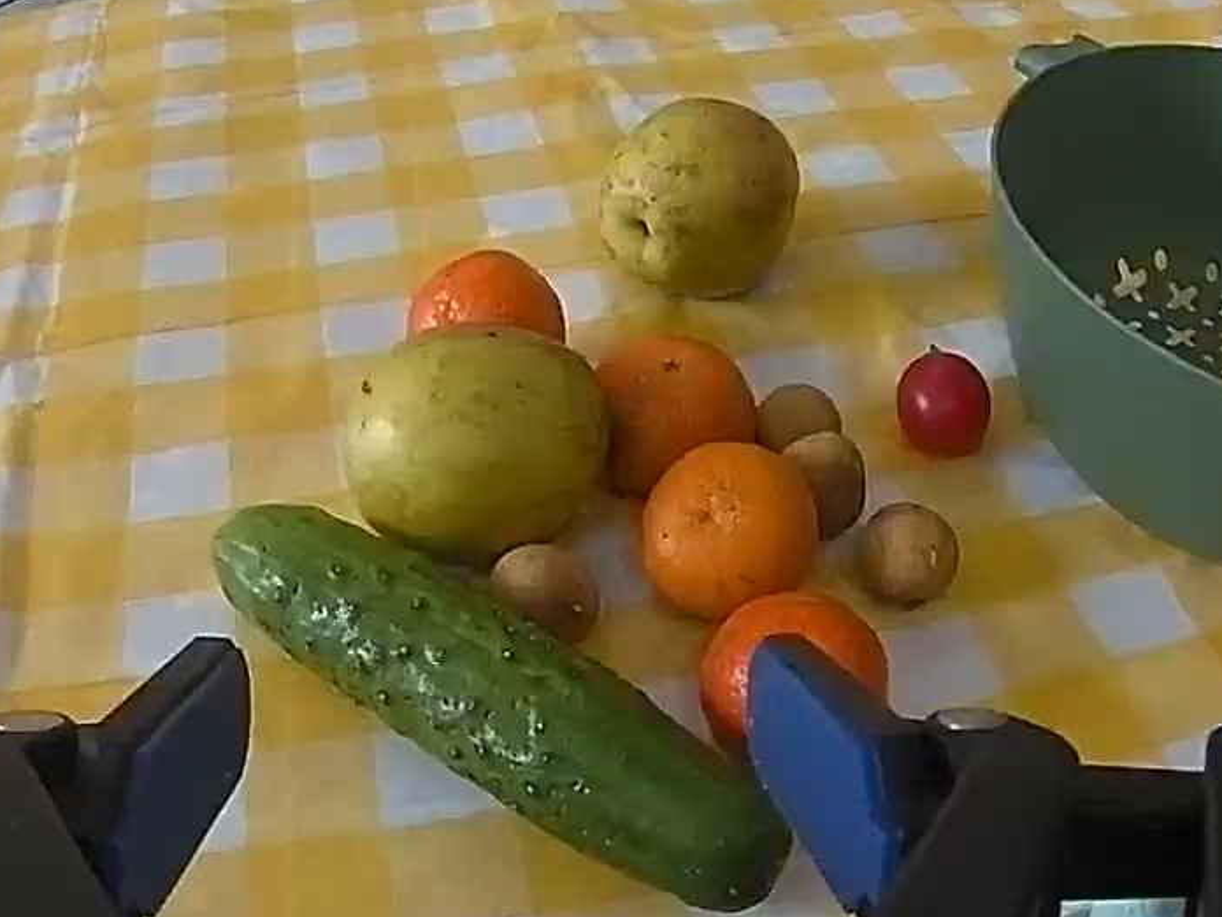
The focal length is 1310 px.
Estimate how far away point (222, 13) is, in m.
0.62
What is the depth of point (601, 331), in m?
0.41
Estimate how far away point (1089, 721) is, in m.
0.29
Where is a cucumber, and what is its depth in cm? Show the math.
Position in the image: (532, 719)
Edge pixels: (453, 770), (545, 633)
Apparent size = sqrt((545 - 453)**2 + (770 - 633)**2) = 165 px
Physical size ~ 3.6 cm
Distance from the camera = focal length * physical size / apparent size = 1310 * 3.6 / 165 = 28.6 cm
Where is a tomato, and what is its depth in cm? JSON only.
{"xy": [941, 394], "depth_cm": 35.5}
